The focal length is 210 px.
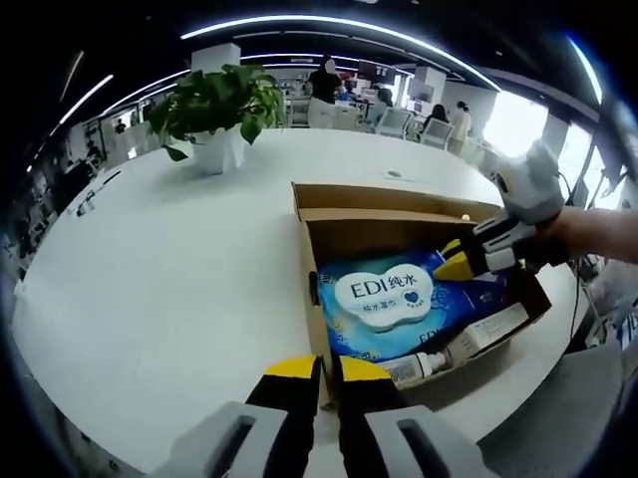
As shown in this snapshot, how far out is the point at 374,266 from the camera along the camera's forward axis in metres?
0.236

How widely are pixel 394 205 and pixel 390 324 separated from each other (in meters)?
0.248

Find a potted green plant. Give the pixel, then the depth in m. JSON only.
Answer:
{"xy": [214, 105], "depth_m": 0.293}

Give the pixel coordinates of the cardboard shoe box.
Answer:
[329,214]

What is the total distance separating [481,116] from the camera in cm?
288.4

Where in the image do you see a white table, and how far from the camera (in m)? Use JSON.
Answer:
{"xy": [150, 289], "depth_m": 0.213}

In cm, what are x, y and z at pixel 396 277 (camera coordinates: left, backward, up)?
(-7.5, -22.3, -1.9)

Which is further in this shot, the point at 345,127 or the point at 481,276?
the point at 345,127

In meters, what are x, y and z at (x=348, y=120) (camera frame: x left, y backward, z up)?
(-0.278, -2.480, 1.954)

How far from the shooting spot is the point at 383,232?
21.9 cm

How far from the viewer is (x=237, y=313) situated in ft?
0.704

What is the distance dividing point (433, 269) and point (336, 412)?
190 millimetres

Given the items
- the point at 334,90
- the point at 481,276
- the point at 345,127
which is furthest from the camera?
the point at 345,127

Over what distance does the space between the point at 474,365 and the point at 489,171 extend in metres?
4.576

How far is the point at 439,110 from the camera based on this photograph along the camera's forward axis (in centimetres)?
210.9

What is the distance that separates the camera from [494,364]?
183 mm

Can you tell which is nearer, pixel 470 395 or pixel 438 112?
pixel 470 395

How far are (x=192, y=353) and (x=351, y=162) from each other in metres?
0.588

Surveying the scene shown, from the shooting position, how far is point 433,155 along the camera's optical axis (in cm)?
83.7

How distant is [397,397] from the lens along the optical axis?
2.58 inches
